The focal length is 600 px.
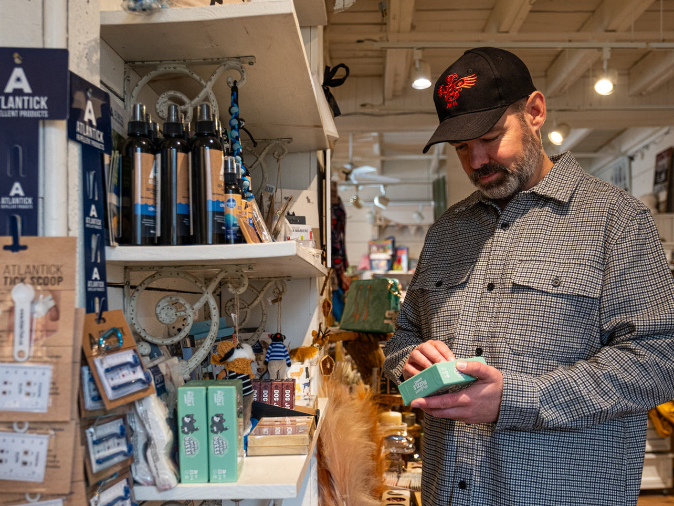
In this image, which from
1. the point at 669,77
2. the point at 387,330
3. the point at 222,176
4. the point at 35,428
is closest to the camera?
the point at 35,428

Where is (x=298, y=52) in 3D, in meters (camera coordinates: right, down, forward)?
(-0.08, -0.41, 1.24)

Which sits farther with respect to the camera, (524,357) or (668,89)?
(668,89)

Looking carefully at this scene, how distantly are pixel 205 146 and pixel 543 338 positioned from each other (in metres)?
0.84

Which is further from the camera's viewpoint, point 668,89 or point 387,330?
point 668,89

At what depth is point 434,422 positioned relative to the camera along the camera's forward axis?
157cm

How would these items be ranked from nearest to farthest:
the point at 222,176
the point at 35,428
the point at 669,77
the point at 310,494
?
the point at 35,428 < the point at 222,176 < the point at 310,494 < the point at 669,77

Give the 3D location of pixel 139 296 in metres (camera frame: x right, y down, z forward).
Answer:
(-0.43, 0.10, 1.32)

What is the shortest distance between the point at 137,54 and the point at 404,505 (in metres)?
1.81

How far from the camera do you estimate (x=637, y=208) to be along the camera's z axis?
137 cm

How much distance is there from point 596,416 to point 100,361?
3.21 feet

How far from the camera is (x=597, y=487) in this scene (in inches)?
51.8

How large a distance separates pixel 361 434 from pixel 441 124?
43.0 inches

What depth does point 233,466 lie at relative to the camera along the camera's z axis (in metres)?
1.06

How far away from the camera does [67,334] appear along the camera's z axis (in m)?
0.90

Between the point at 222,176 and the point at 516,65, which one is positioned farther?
the point at 516,65

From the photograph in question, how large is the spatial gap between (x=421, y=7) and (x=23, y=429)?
13.4 ft

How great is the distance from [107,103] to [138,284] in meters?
0.40

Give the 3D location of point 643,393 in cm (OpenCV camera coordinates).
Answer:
(65, 30, 126)

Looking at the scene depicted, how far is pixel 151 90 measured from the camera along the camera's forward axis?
1530 millimetres

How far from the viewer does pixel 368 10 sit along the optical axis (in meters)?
4.30

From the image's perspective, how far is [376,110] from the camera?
18.3 ft

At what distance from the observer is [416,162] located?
1012 cm
